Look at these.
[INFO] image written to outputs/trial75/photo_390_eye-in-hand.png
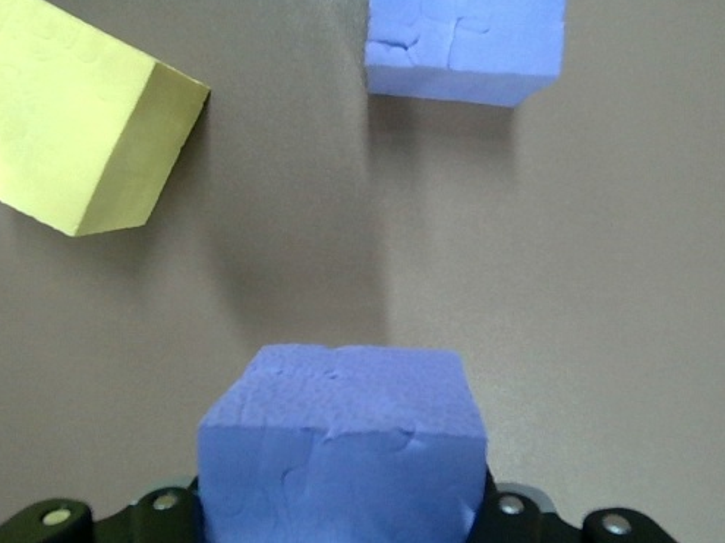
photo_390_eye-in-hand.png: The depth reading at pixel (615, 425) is 0.253 meters.
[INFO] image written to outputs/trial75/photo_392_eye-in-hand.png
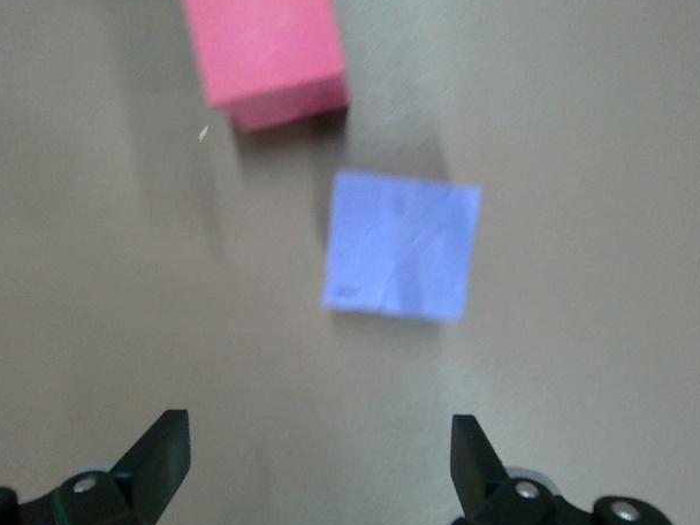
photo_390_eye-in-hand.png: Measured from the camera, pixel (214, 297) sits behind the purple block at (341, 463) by 0.136 meters.
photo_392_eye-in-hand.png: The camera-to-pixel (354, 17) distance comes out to 0.240 meters.
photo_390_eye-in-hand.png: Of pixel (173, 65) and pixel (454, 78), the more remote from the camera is pixel (173, 65).
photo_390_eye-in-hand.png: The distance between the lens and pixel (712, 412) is 0.251 meters.
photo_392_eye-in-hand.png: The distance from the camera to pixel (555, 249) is 0.249 meters.
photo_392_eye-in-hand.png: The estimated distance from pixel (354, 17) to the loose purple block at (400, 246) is 0.134 meters.
